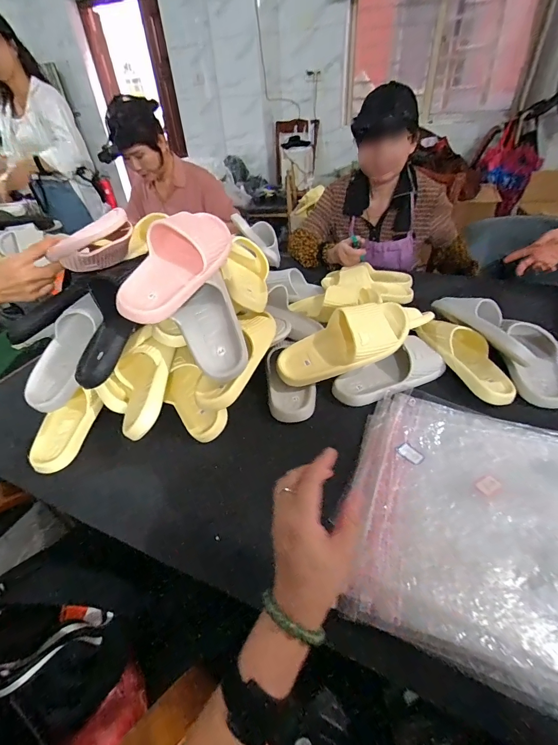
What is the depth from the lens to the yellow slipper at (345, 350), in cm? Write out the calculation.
Edge pixels: (277, 364), (406, 318)
True size parallel to the image plane ≈ 26.0 cm
Size in pixels = sqrt((406 - 277)^2 + (364 - 318)^2) = 137 px
Focal length ≈ 340 px
Distance = focal length * true size / size in pixels = 340 * 26.0 / 137 = 64.5 cm
